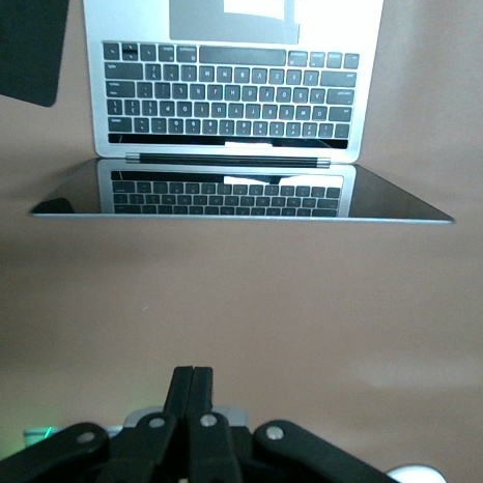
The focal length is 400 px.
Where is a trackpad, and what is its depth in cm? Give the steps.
Position in the image: (228, 13)
Endpoints: (170, 15), (293, 15)
Size in pixels = 293 − 170 = 123 px
Physical size ≈ 12.7 cm
Depth = focal length × physical size / size in pixels = 400 × 12.7 / 123 = 41.3 cm
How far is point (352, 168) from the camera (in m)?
0.45
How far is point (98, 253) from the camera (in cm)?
50.3
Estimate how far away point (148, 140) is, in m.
0.45
